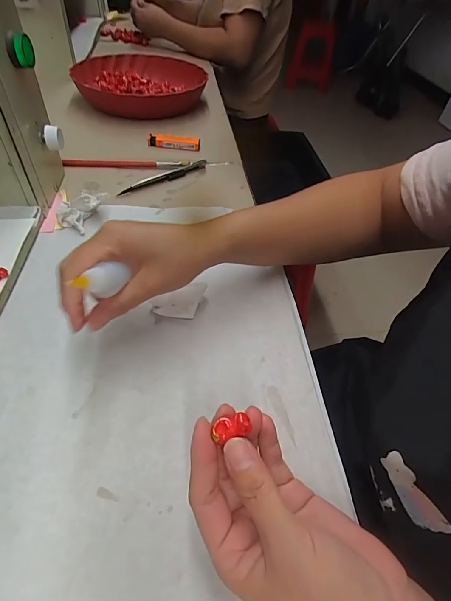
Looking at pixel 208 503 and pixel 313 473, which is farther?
pixel 313 473

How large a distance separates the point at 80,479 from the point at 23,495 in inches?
1.30

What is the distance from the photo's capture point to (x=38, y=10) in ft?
2.054

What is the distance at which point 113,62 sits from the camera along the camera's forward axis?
67.3 centimetres

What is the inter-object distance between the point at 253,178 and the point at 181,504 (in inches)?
40.46

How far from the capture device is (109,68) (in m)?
0.665

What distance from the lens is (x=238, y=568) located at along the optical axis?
161 mm

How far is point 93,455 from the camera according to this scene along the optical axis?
22.2 cm

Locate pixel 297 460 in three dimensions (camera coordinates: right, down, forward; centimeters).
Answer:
(4.9, 10.9, 23.1)

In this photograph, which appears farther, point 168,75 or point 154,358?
point 168,75

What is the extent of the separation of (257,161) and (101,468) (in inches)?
39.43

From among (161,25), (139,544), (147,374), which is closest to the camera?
(139,544)

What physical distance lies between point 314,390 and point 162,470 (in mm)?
126

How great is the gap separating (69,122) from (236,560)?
63.5 cm

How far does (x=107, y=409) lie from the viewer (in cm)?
24.4

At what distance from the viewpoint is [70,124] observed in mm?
560

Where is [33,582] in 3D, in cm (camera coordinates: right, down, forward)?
(-10.2, 15.0, 17.9)

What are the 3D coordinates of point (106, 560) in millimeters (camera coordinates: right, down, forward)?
(-66, 145, 188)

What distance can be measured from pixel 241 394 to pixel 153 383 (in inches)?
2.68

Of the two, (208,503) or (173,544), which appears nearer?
(208,503)

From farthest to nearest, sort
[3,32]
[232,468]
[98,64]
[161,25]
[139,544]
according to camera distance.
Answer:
[161,25] → [98,64] → [3,32] → [139,544] → [232,468]

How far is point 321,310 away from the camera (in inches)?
45.98

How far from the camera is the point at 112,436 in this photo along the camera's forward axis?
230 millimetres
